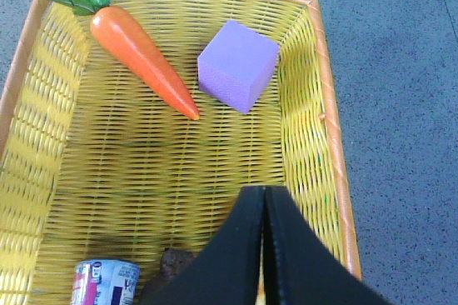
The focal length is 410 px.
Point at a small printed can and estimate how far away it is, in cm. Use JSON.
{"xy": [104, 282], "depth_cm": 30.0}
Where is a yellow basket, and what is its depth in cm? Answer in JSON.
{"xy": [110, 175], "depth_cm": 38.4}
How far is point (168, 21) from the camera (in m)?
0.446
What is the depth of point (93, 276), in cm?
30.1
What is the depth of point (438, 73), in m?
0.519
